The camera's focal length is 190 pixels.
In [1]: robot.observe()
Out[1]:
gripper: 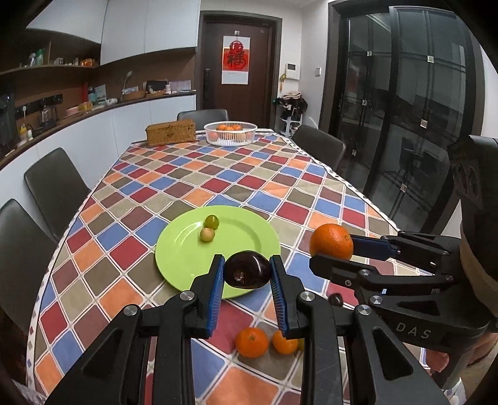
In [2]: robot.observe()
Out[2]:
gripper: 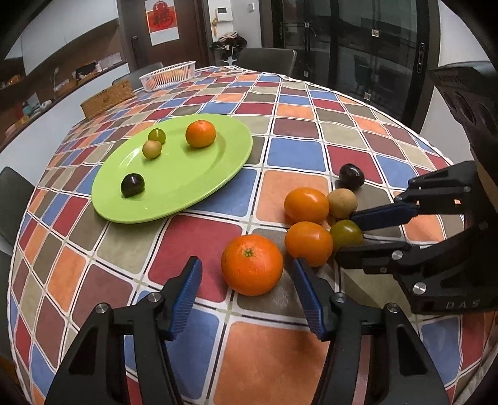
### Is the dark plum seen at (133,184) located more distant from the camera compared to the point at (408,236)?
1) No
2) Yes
2

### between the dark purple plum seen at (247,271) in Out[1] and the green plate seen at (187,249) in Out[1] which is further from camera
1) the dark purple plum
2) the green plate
2

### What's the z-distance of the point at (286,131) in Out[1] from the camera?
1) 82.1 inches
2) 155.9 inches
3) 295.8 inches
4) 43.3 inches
1

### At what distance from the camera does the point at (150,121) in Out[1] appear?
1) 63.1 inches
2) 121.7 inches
1

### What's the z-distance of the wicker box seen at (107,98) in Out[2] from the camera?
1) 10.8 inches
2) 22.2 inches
2

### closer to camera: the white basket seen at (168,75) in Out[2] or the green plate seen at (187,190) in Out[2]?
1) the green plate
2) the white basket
1

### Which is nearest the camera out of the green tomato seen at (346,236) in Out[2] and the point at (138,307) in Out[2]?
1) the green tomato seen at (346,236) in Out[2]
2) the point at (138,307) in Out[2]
2

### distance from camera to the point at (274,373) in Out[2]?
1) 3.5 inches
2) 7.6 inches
1

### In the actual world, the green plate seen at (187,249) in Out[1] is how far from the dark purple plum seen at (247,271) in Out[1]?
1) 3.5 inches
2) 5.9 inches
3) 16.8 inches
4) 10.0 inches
4

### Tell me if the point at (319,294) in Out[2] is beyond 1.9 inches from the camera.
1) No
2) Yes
2

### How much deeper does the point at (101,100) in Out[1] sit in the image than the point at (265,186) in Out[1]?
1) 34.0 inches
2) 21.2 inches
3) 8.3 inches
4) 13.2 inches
1

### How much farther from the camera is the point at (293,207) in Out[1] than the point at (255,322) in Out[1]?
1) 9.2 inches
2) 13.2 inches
1

